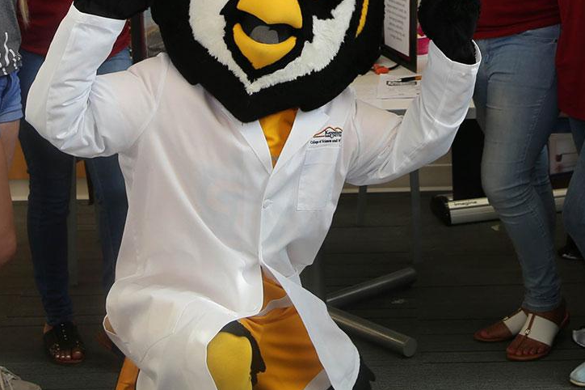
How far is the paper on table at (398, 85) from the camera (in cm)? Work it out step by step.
Edge pixels: (377, 86), (418, 88)
Real span ~ 11.7 cm
Span in the image = sqrt((418 - 377)**2 + (88 - 86)**2) = 41 px
Focal length ~ 1030 px
Depth = focal length * real span / span in the image = 1030 * 11.7 / 41 = 293.9 cm
